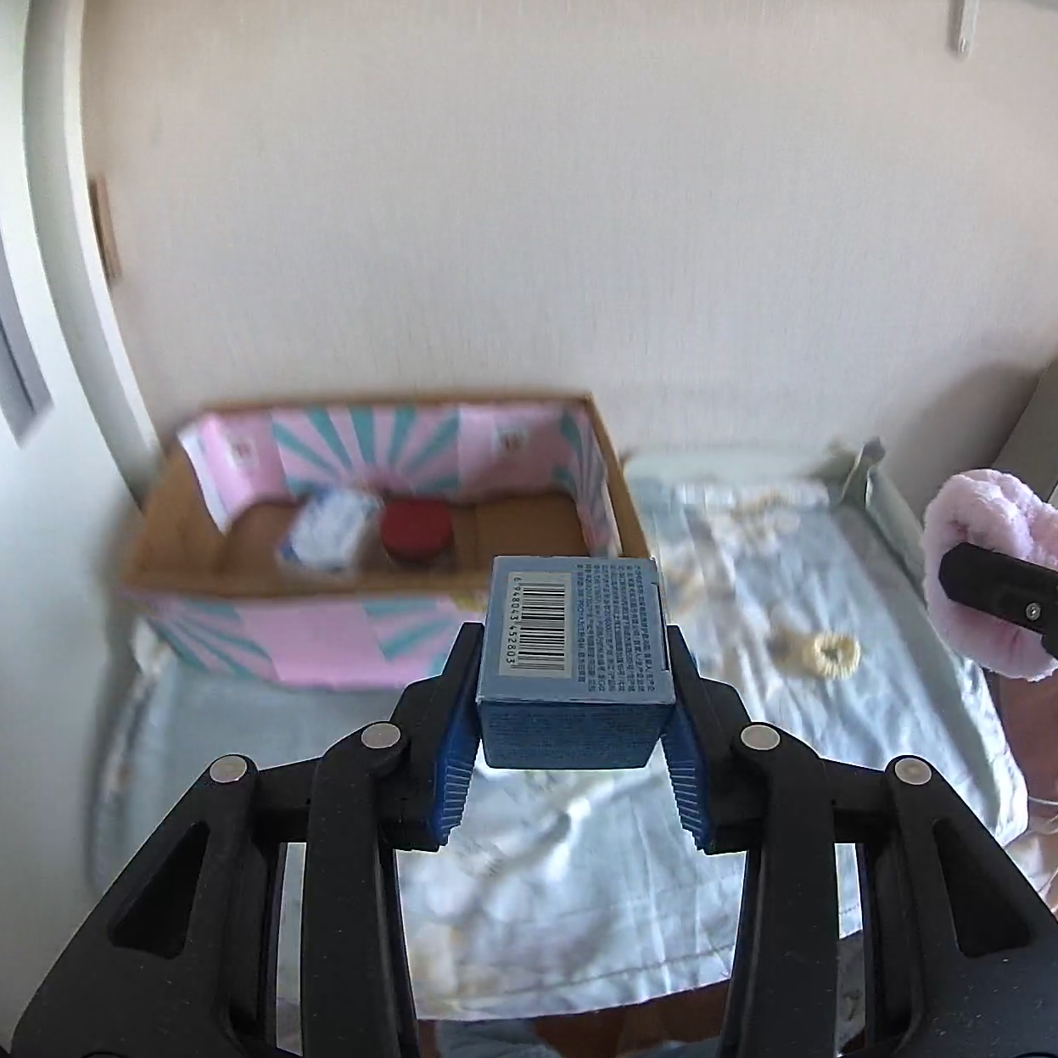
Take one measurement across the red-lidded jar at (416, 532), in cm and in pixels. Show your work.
Physical size ≈ 4.8 cm
Edge pixels: (378, 532), (454, 532)
Size in pixels = 454 − 378 = 76 px
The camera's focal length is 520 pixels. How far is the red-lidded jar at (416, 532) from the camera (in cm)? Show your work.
Depth = focal length × physical size ÷ size in pixels = 520 × 4.8 ÷ 76 = 32.8 cm
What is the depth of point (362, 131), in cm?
21.1
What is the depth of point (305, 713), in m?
0.263
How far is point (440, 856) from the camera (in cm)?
22.0
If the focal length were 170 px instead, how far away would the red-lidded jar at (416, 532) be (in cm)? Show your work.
Depth = focal length × physical size ÷ size in pixels = 170 × 4.8 ÷ 76 = 10.7 cm
